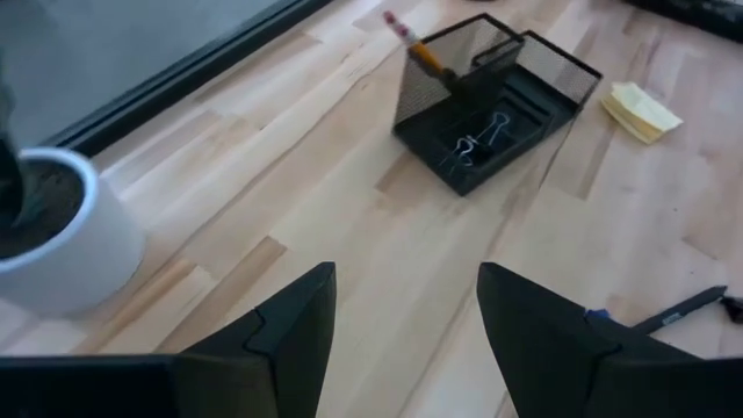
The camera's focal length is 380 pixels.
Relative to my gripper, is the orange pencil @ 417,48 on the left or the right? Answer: right
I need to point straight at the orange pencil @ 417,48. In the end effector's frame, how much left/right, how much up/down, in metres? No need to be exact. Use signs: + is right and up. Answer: (0.02, 0.08)
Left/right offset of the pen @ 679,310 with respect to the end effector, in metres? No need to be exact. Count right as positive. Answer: 0.23
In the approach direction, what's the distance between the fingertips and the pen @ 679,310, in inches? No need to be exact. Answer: 6
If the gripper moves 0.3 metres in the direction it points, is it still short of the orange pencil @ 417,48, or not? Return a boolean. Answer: false
